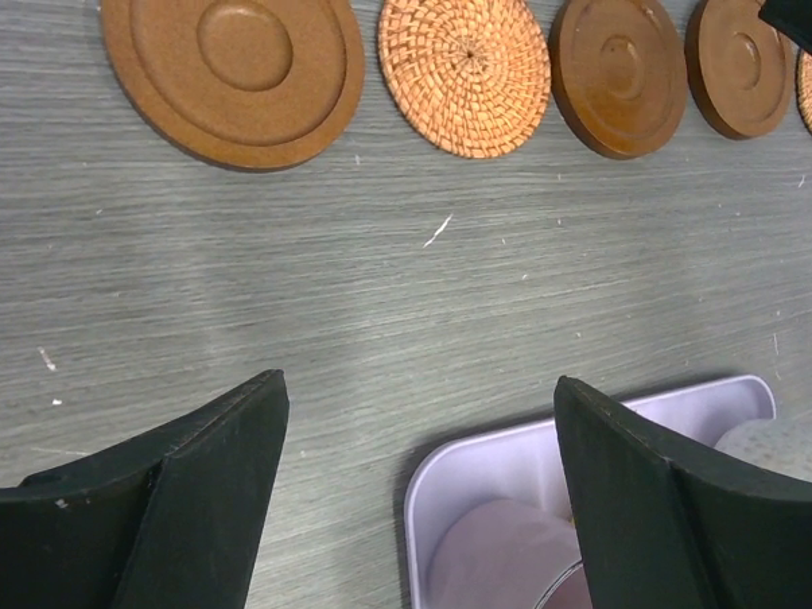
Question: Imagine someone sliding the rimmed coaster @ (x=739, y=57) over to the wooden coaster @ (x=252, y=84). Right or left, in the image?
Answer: Left

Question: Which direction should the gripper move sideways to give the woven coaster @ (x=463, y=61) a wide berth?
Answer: Left

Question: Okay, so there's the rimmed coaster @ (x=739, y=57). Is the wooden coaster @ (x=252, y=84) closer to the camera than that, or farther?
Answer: Closer

